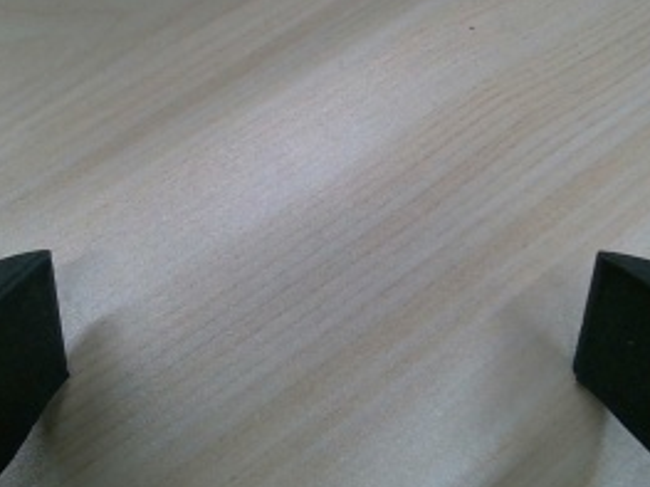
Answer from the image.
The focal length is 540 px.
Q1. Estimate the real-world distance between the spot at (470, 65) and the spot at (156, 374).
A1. around 0.133 m

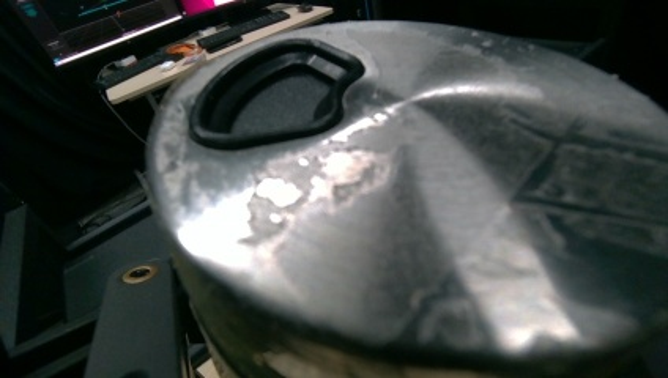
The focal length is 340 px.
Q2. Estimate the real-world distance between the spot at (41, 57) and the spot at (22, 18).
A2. around 0.256 m

